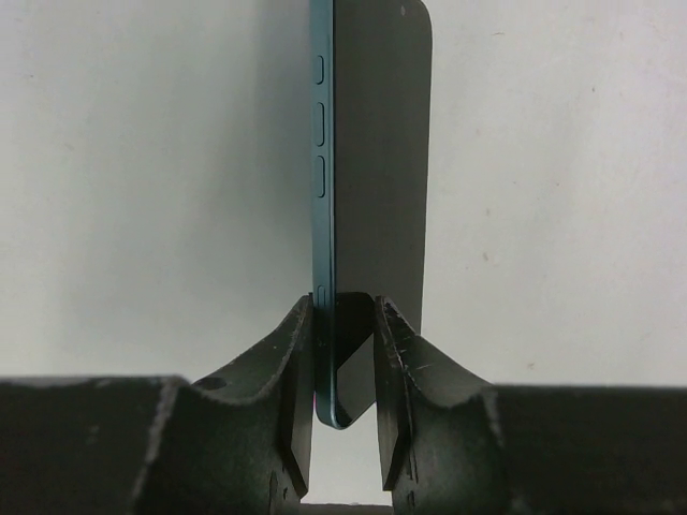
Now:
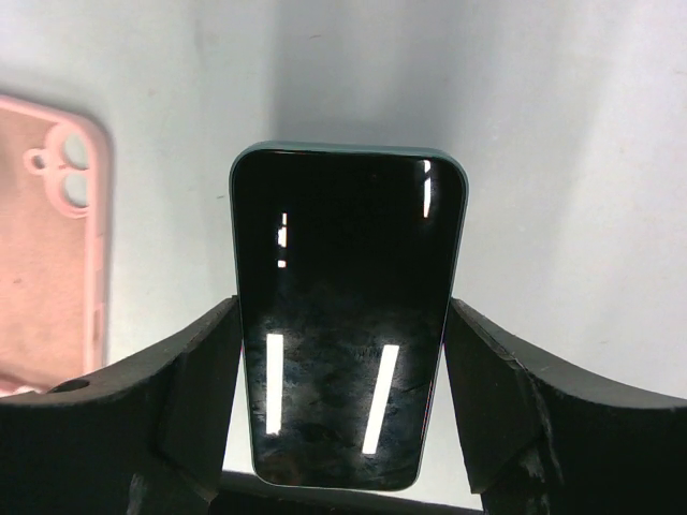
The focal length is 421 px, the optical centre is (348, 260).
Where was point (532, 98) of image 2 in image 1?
[650, 115]
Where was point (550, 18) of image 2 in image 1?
[668, 54]
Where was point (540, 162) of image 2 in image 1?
[649, 168]
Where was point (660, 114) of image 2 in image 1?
out of view
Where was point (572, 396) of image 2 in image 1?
on the gripper
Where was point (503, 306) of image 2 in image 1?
[610, 295]
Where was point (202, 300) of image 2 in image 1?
hidden
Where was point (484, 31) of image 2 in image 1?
[624, 56]
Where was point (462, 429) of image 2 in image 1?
on the gripper
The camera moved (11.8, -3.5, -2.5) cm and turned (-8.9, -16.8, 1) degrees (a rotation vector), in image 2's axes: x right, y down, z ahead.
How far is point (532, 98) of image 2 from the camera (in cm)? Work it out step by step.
In image 1: (650, 115)
Lens distortion: small
Without the rotation = (650, 115) rotated by (8.9, 16.8, -1) degrees = (937, -41)
Parallax in x = 937 − 532 = 405 px
Pixels from centre = 937 − 348 = 589 px
Depth = (focal length × move right − pixels from centre × move ahead) / parallax = (421 × 11.8 − 589 × (-2.5)) / 405 = (4967.8 − (-1472.5)) / 405 = 6440.3 / 405 = 15.9 cm
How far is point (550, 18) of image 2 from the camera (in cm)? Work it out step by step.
In image 1: (668, 54)
Lens distortion: small
Without the rotation = (668, 54) rotated by (8.9, 16.8, -1) degrees = (990, -149)
Parallax in x = 990 − 550 = 440 px
Pixels from centre = 990 − 348 = 642 px
Depth = (focal length × move right − pixels from centre × move ahead) / parallax = (421 × 11.8 − 642 × (-2.5)) / 440 = (4967.8 − (-1605)) / 440 = 6572.8 / 440 = 14.9 cm
